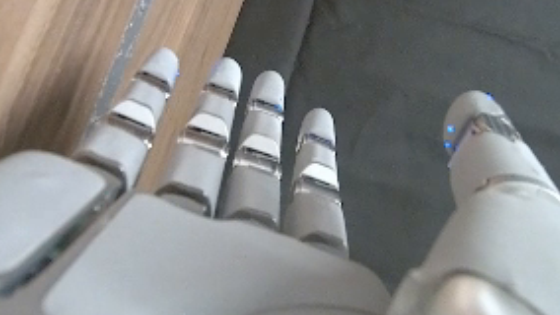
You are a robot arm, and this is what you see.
The range from the camera to point (363, 251) is 51 cm.
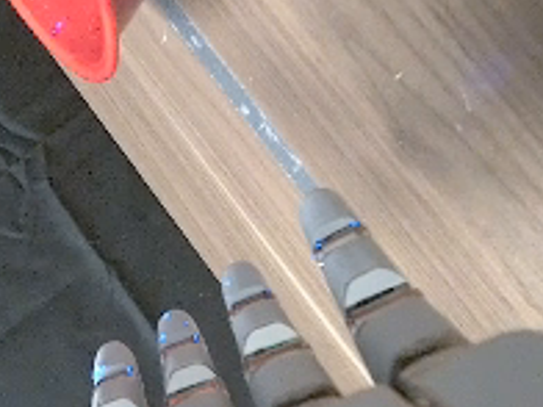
The range from the camera to point (541, 211) is 19 cm.
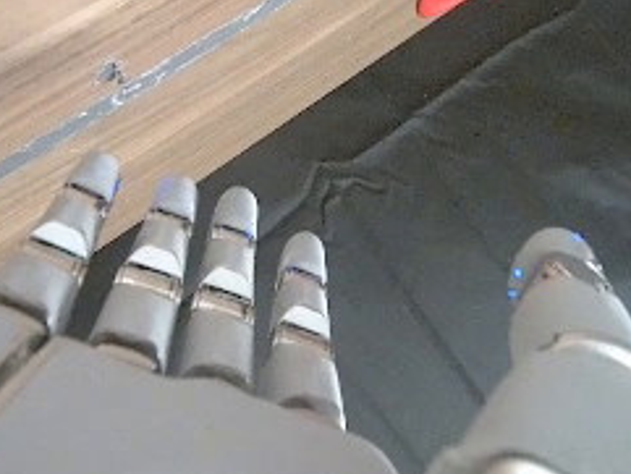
The range from the camera to point (517, 61) is 69 cm.
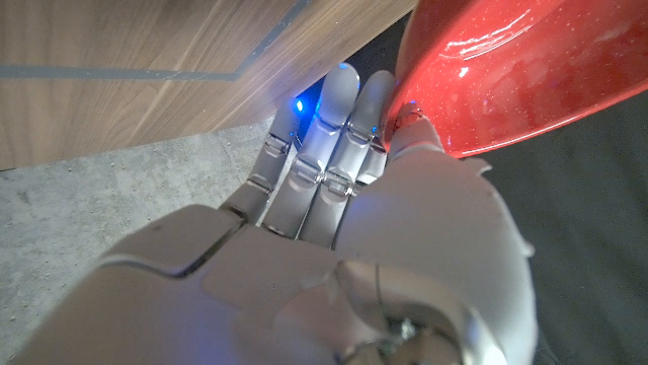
The range from the camera to point (538, 294) is 48 cm.
